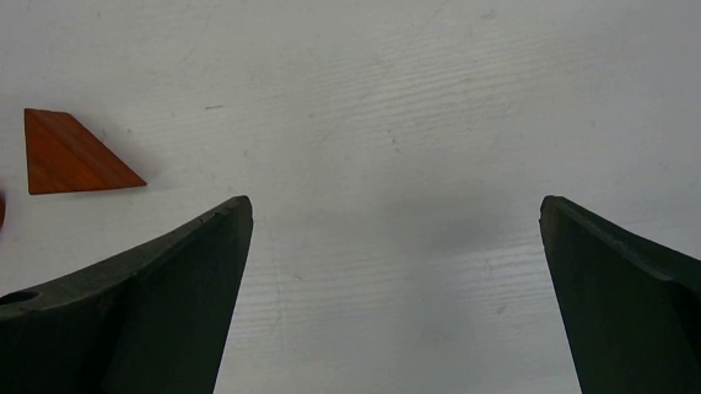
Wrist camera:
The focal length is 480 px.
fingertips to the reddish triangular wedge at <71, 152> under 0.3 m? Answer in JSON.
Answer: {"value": true}
